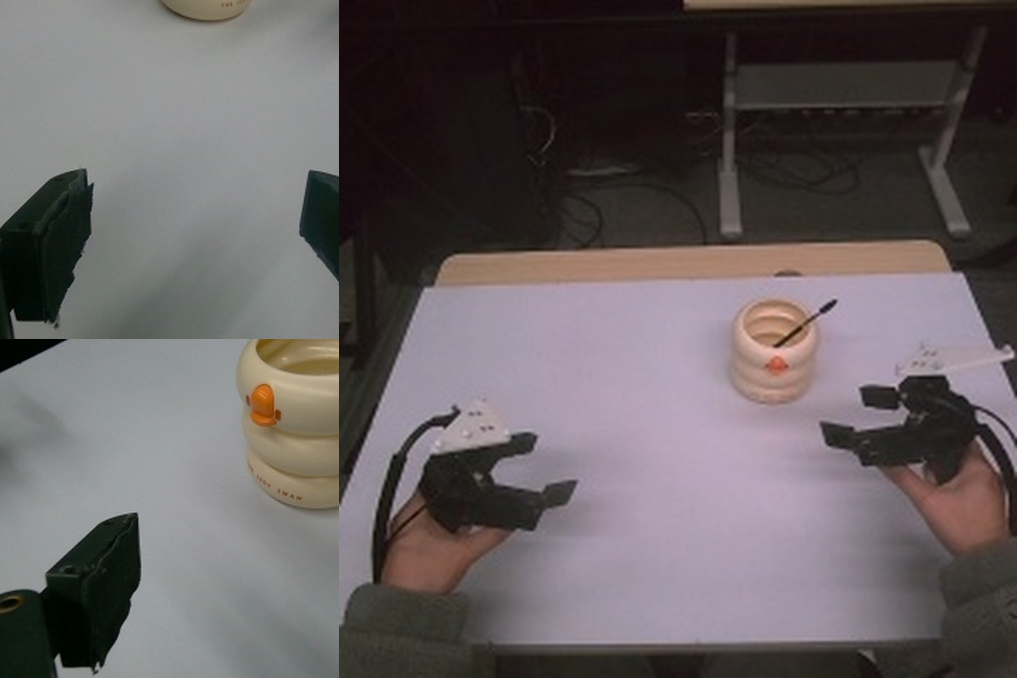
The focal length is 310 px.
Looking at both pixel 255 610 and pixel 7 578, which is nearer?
pixel 255 610

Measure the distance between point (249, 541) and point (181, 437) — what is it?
0.137 meters

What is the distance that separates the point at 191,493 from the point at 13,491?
0.185 metres

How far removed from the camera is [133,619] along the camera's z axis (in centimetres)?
20.0

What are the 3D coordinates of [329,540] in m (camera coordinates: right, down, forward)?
(0.105, 0.021, 0.187)

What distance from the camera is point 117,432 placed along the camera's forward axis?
33.5cm

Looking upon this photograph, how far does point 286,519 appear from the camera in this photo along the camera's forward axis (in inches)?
8.13

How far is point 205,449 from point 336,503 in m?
0.127

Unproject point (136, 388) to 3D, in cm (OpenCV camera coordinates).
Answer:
(-3.9, -14.7, 38.4)

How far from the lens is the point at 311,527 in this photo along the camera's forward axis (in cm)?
19.7

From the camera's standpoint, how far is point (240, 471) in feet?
0.811

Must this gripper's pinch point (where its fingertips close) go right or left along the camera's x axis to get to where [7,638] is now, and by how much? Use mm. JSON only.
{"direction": "left", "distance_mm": 54}

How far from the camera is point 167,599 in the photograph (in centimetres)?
20.0

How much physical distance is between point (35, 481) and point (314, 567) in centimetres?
27.0

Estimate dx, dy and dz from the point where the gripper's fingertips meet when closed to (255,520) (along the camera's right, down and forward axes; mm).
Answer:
(35, 2, 105)

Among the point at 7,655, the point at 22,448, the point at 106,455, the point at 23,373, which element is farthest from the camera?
the point at 23,373

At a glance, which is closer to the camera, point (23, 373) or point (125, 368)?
point (125, 368)

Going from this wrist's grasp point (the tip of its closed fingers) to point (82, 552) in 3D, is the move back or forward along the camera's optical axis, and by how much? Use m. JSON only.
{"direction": "back", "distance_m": 0.033}

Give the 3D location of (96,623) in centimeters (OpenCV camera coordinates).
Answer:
(-1.6, 2.6, 7.2)

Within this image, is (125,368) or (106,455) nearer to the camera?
(106,455)

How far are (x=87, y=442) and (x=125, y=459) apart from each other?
6.3 cm

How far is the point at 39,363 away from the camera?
1.695 feet

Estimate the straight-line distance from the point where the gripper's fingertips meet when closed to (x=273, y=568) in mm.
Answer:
93

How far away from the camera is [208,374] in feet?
1.163

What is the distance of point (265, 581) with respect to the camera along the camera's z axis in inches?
7.29

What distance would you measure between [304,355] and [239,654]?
202mm

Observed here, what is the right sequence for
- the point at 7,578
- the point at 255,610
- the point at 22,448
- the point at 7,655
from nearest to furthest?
the point at 7,655
the point at 255,610
the point at 7,578
the point at 22,448
